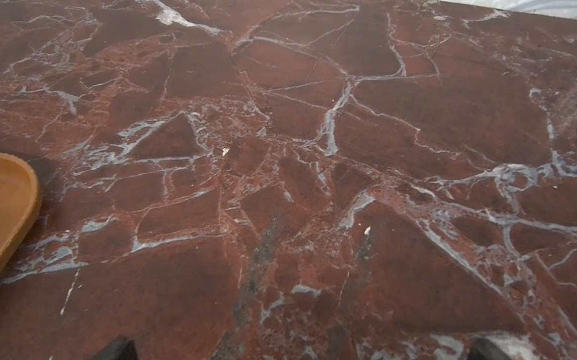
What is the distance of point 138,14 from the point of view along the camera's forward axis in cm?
30.7

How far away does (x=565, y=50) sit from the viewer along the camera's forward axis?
307 millimetres

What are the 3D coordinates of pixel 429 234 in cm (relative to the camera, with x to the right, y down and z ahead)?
(8.2, 2.9, 19.3)

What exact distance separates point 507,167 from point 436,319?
12.0cm

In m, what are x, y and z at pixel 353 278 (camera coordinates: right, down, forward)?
(0.035, 0.048, 0.177)

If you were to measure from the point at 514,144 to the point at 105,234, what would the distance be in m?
0.273

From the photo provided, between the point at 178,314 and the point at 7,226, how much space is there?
10.5cm

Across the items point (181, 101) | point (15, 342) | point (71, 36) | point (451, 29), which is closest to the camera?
point (15, 342)

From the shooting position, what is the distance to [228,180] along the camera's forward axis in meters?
0.208

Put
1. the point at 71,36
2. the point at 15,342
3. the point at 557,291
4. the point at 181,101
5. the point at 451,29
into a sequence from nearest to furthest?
the point at 15,342 < the point at 557,291 < the point at 181,101 < the point at 71,36 < the point at 451,29

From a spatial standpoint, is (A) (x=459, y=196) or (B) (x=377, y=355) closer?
(B) (x=377, y=355)

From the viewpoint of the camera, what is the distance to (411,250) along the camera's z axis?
0.615ft

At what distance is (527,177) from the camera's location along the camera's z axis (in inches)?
8.67

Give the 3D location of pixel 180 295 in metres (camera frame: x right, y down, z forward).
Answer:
(-0.053, 0.053, 0.170)

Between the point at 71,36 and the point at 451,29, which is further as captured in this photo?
the point at 451,29

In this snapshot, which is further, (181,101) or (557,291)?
(181,101)

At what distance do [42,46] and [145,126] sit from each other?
0.132 metres

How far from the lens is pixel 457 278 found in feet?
0.590

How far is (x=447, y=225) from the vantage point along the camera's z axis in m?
0.197

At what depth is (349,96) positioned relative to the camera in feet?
0.842

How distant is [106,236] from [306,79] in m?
0.174

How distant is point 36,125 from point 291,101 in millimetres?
174

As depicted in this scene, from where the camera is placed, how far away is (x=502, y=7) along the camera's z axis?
382 mm
